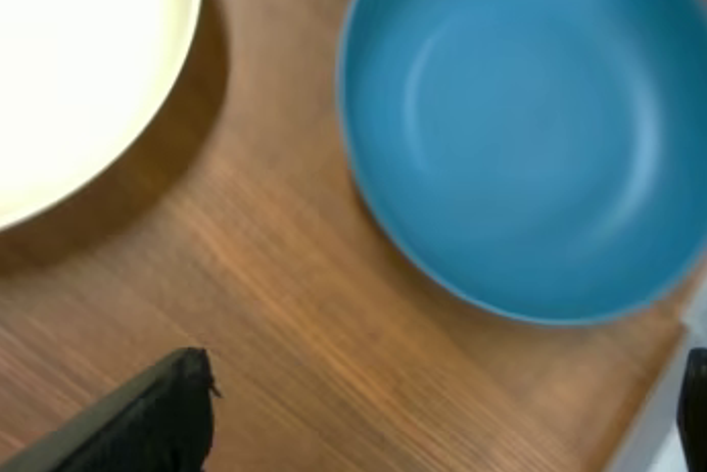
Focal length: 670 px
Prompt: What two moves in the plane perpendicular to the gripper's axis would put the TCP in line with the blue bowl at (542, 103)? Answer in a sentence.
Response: The alignment correction needed for the blue bowl at (542, 103) in gripper coordinates is 4.7cm right and 6.1cm down.

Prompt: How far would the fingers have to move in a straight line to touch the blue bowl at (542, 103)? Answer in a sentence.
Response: The blue bowl at (542, 103) sits 26.4cm from the gripper's fingertips.

